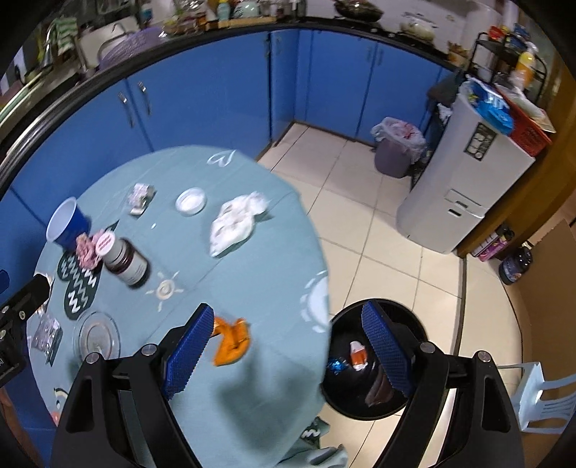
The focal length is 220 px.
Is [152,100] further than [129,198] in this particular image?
Yes

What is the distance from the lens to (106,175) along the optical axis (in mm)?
338

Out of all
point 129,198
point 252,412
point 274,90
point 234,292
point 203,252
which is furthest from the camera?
point 274,90

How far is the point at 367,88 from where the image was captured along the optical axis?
3.323 ft

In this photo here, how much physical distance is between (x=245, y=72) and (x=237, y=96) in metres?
0.120

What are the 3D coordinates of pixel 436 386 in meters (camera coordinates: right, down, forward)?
(0.047, 0.045, 0.047)

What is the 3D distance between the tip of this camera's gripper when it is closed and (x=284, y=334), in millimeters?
90

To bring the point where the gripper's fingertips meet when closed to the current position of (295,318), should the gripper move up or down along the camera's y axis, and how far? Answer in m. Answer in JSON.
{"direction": "down", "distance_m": 0.037}

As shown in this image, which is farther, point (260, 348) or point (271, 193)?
point (271, 193)

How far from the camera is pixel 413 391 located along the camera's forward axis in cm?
5.3

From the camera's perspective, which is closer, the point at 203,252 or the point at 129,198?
the point at 203,252

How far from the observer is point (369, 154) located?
132.4 centimetres

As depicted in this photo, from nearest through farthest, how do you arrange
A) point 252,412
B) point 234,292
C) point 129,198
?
point 252,412 < point 234,292 < point 129,198

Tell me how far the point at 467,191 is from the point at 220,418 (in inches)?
38.29

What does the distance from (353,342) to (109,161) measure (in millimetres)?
814

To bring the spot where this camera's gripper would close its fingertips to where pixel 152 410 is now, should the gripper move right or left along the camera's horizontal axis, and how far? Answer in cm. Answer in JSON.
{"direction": "left", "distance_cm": 4.0}

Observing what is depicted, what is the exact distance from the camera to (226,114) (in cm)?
77.5

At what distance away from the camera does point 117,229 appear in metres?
0.264

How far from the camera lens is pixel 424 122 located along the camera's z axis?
100.4 cm

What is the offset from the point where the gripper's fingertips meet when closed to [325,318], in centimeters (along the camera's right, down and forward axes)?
(3.6, 3.8, 8.3)

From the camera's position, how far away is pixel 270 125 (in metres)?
1.162

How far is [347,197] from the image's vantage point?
1.114 metres

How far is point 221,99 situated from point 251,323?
2.728 ft

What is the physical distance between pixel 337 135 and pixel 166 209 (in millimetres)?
1458

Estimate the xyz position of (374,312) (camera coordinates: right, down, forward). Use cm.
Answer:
(4.2, 3.3, 9.9)

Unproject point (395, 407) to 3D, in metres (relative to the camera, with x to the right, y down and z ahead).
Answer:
(0.190, 0.288, 0.277)

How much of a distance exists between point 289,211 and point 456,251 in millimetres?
1155
